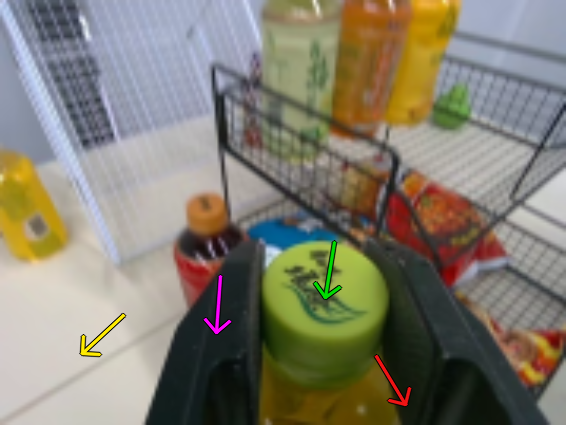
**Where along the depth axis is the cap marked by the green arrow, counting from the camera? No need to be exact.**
Depth: 8 cm.

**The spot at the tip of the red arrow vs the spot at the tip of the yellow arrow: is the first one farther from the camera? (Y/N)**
N

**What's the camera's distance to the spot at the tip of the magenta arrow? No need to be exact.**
It's 6 cm away.

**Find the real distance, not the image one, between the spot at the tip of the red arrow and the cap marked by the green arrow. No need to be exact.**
About 3 cm, straight-line.

